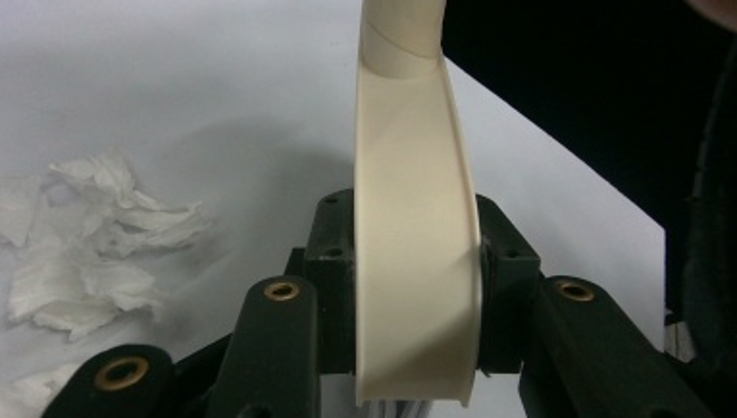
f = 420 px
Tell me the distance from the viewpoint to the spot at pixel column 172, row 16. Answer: 24.6 centimetres.
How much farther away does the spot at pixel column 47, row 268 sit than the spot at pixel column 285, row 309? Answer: 6.4 centimetres.
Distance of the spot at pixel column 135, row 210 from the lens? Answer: 15.8 centimetres.
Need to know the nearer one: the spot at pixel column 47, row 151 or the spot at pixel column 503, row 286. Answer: The spot at pixel column 503, row 286.
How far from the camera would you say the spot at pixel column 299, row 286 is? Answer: 7.5 centimetres.
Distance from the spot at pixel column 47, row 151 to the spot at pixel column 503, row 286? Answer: 17.3 centimetres.
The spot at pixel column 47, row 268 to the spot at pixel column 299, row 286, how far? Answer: 10.8 centimetres.
